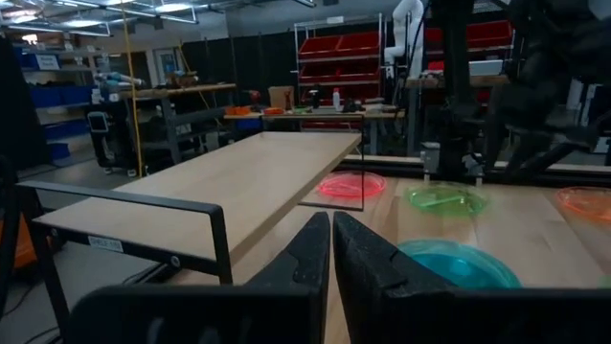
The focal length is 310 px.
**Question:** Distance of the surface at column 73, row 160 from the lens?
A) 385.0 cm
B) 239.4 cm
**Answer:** A

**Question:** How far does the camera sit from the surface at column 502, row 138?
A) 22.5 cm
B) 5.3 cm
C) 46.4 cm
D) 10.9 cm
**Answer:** C

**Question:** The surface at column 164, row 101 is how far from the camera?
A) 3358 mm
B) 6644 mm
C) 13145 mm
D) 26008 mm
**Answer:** A

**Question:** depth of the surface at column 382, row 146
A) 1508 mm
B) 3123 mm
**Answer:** B

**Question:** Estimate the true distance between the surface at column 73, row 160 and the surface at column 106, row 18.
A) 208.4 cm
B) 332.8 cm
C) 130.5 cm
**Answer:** A

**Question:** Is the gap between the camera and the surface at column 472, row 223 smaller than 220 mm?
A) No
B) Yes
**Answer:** A

